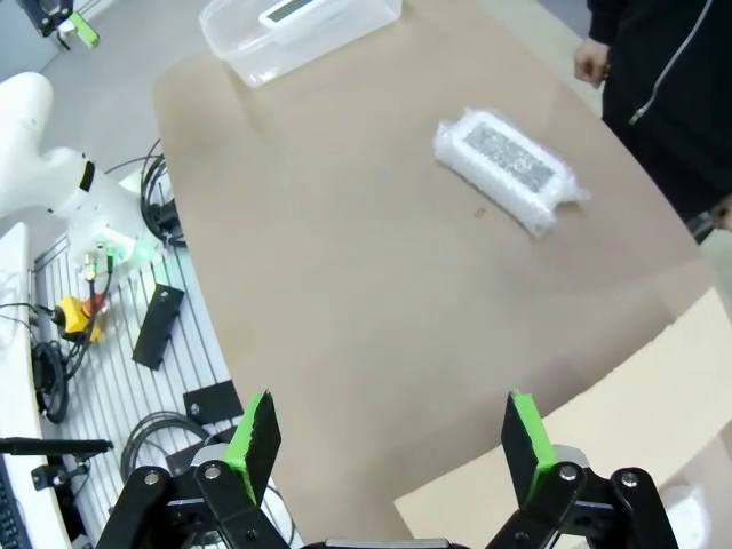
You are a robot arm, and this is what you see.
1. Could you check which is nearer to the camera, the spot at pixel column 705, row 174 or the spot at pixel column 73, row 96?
spot at pixel column 705, row 174
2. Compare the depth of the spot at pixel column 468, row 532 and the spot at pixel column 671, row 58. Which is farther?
spot at pixel column 671, row 58
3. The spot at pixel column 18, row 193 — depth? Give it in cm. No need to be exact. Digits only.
47
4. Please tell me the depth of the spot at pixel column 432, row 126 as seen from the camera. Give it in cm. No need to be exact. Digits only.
53
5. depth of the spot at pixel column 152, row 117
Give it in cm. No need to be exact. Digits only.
191
